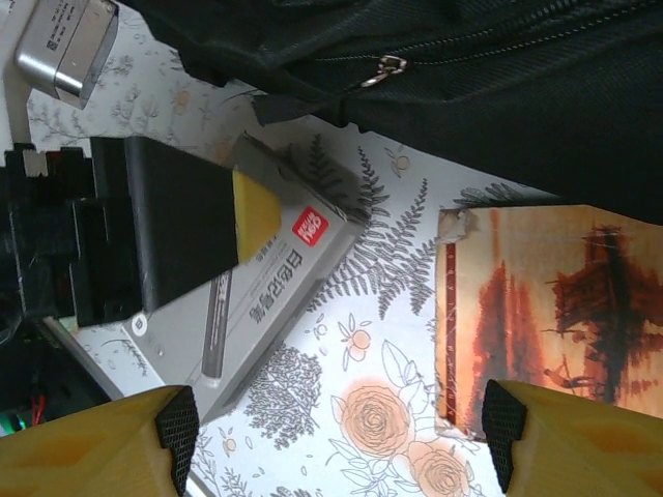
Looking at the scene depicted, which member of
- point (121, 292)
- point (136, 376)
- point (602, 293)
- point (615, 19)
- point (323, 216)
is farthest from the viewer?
point (136, 376)

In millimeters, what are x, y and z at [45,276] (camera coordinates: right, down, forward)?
(-97, 10, 133)

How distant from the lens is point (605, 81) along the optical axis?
10.2 centimetres

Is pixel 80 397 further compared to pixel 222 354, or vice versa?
pixel 80 397

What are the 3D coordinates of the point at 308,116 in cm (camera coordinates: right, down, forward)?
(-1.6, -8.1, 24.7)

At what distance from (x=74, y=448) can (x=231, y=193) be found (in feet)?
0.32

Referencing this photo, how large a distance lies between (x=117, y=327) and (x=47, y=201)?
0.20 meters

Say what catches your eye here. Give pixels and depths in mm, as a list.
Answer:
- grey marker box (269,280): 210 mm
- orange-red book (549,311): 168 mm

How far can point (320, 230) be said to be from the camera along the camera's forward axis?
200 mm

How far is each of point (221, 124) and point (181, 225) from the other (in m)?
0.16

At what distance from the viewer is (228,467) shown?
257mm

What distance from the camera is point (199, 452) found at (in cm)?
26.7

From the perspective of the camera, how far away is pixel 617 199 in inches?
5.74

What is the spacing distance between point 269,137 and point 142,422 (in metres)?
0.21

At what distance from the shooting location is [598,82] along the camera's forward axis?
0.10 metres

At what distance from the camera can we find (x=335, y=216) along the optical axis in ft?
0.65

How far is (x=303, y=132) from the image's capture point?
24.8 centimetres

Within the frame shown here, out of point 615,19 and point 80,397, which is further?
point 80,397
